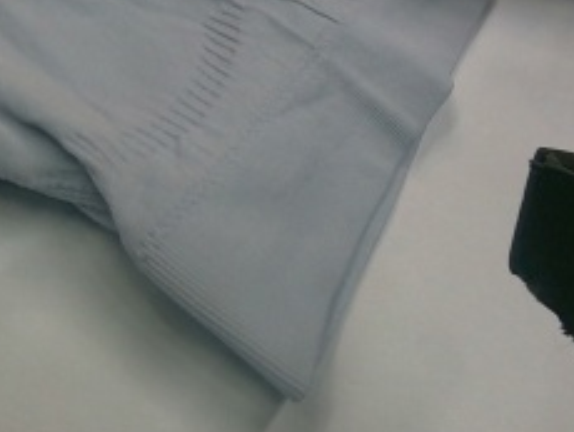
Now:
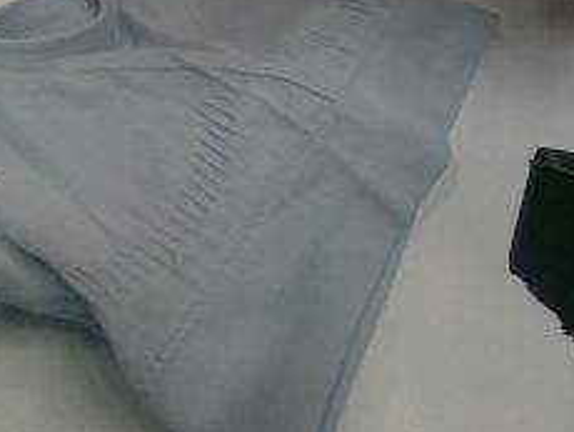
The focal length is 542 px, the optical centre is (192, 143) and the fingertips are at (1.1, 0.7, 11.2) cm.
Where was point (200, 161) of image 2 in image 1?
[205, 64]
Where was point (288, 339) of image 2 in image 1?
[293, 231]
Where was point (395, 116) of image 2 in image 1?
[399, 48]
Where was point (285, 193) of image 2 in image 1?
[290, 101]
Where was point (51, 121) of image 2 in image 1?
[53, 21]
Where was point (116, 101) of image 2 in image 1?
[119, 11]
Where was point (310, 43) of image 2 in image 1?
out of view
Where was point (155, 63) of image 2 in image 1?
out of view
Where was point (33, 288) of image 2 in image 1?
[28, 157]
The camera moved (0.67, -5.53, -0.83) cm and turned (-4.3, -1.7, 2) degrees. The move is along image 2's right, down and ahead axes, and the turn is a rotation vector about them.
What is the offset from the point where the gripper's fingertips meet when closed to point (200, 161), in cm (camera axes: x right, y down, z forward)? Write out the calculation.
In image 1: (205, 64)
Lens distortion: small
Corrected for the turn = (205, 64) rotated by (4.3, 1.7, -2) degrees = (218, 21)
Disparity in y = 21 - 161 = -140 px
Pixels from centre = 21 - 143 = -122 px
Depth = (focal length × move down - pixels from centre × move ahead) / disparity = (542 × (-5.53) - (-122) × (-0.83)) / (-140) = (-2997.26 - 101.26) / (-140) = -3098.52 / (-140) = 22.1 cm
Right of the camera = (x - centre x) × depth / focal length = (200 - 192) × 22.1 / 542 = 0.3 cm
Down from the camera = (y - centre y) × depth / focal length = (161 - 143) × 22.1 / 542 = 0.7 cm
Offset = (right, down, depth) - fingertips = (0.3, 0.7, 22.1) - (1.1, 0.7, 11.2) = (-0.8, 0.0, 10.9) cm
Between the fingers? no
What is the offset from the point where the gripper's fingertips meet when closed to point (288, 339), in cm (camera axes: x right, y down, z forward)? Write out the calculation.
In image 1: (293, 231)
Lens distortion: small
Corrected for the turn = (293, 231) rotated by (4.3, 1.7, -2) degrees = (311, 186)
Disparity in y = 186 - 339 = -153 px
Pixels from centre = 186 - 143 = 43 px
Depth = (focal length × move down - pixels from centre × move ahead) / disparity = (542 × (-5.53) - 43 × (-0.83)) / (-153) = (-2997.26 - (-35.69)) / (-153) = -2961.57 / (-153) = 19.4 cm
Right of the camera = (x - centre x) × depth / focal length = (288 - 192) × 19.4 / 542 = 3.4 cm
Down from the camera = (y - centre y) × depth / focal length = (339 - 143) × 19.4 / 542 = 7.0 cm
Offset = (right, down, depth) - fingertips = (3.4, 7.0, 19.4) - (1.1, 0.7, 11.2) = (2.3, 6.3, 8.2) cm
Between the fingers? no
